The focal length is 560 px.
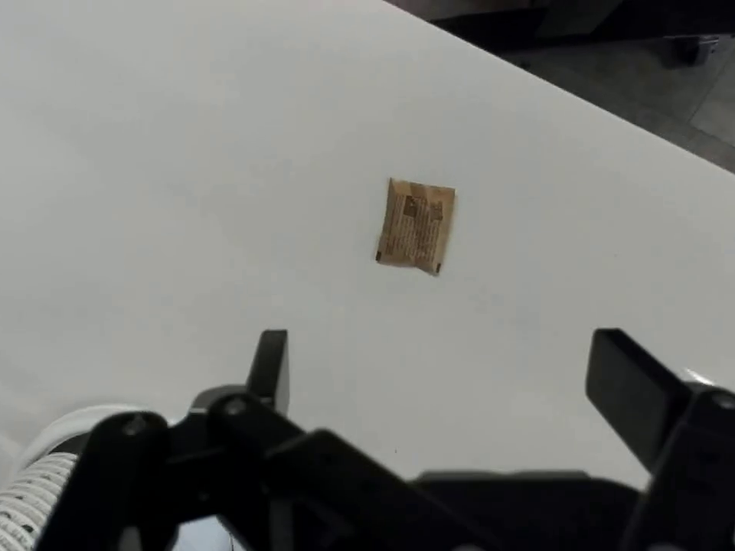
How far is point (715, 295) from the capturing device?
400 millimetres

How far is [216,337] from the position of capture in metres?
0.452

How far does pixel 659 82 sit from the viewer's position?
1.195 m

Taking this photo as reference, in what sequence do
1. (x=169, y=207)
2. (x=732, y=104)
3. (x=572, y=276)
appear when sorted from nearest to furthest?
(x=572, y=276)
(x=169, y=207)
(x=732, y=104)

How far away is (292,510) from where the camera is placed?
9.3cm

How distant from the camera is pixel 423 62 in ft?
1.303

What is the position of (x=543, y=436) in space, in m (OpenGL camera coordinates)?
(0.133, -0.122, -0.433)

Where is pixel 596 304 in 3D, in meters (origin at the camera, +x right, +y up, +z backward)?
(0.163, -0.021, -0.411)

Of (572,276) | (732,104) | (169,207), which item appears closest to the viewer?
(572,276)

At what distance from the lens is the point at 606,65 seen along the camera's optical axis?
1.203 m

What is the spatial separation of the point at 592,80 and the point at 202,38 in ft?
3.341

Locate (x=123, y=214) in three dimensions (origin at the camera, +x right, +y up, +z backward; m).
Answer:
(-0.199, 0.050, -0.447)

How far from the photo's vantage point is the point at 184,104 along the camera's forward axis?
42.5 centimetres

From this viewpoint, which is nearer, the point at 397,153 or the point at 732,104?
the point at 397,153

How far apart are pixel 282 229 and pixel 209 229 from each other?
6.0 centimetres

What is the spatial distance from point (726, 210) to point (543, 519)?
14.83 inches

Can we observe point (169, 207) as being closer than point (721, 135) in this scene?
Yes

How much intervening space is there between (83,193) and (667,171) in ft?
1.435

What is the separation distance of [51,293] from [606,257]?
44.1 cm

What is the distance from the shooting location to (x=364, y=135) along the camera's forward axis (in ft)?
1.351

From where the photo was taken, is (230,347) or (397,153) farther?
(230,347)

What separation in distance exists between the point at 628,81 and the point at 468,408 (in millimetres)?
1027

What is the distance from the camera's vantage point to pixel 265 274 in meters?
0.440
